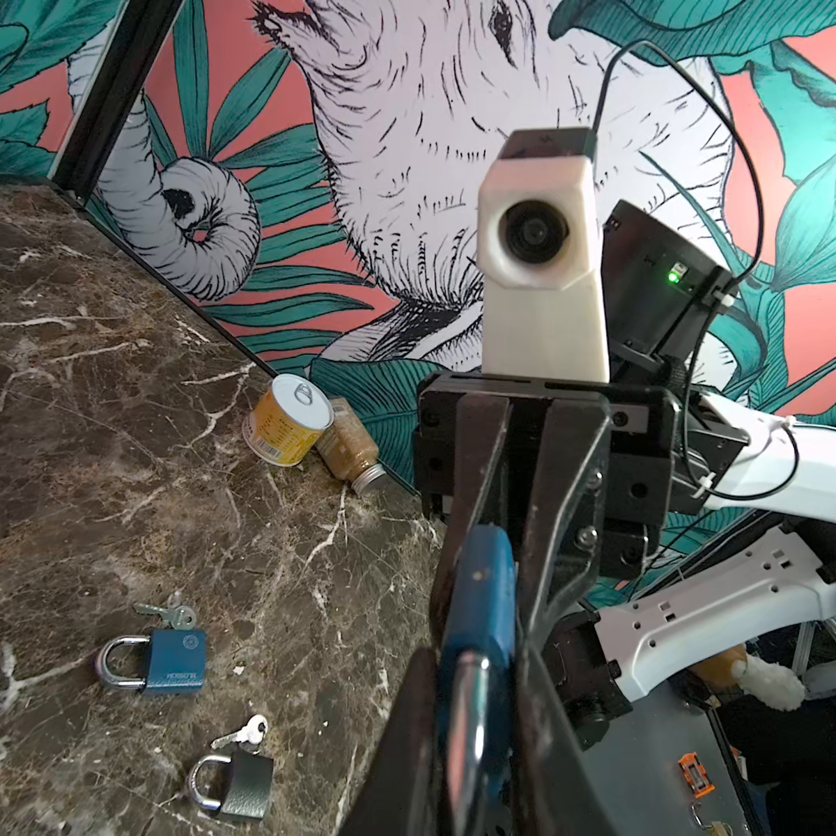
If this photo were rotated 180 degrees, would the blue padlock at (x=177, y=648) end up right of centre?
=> yes
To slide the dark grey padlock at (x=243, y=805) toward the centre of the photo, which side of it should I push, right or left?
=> left
